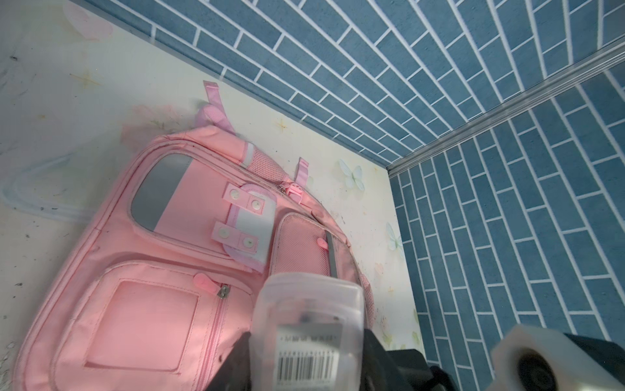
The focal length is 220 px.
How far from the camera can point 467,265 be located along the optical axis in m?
0.612

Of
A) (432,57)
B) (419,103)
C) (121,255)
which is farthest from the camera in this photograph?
(419,103)

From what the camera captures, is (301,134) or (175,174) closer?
(175,174)

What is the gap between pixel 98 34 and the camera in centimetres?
32.3

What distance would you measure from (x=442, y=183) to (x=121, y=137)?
0.795m

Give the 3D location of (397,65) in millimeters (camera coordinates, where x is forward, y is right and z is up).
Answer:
(462, 194, 281)

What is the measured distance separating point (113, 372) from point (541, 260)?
786mm

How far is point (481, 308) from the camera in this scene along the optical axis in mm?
573

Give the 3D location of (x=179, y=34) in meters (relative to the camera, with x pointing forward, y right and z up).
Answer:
(0.374, -0.217, 0.278)

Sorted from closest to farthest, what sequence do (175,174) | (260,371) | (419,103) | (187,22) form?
(260,371), (175,174), (187,22), (419,103)

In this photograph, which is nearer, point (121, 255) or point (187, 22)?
point (121, 255)

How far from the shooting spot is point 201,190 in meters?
0.281

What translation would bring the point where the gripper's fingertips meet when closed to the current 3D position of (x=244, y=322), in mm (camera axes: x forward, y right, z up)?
(167, -74, -77)

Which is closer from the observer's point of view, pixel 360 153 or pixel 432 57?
pixel 432 57

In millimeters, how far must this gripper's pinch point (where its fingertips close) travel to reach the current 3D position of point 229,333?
199

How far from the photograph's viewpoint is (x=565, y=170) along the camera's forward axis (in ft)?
1.647

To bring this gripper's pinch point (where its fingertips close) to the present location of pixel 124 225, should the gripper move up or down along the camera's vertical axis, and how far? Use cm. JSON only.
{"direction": "up", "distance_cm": 3.4}

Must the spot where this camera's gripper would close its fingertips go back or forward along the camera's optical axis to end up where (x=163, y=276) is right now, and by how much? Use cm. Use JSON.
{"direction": "forward", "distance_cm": 13.6}

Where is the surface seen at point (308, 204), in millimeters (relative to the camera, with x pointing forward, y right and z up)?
(408, 4, 6)

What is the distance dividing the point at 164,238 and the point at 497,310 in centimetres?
74.1

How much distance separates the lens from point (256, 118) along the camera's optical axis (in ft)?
1.535

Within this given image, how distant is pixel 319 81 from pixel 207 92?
235 millimetres

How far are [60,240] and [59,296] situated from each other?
81 millimetres

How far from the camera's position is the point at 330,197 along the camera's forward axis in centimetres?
55.3

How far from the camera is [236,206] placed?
302mm

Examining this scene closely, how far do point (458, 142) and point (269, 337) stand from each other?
80.4cm

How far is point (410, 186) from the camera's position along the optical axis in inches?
30.41
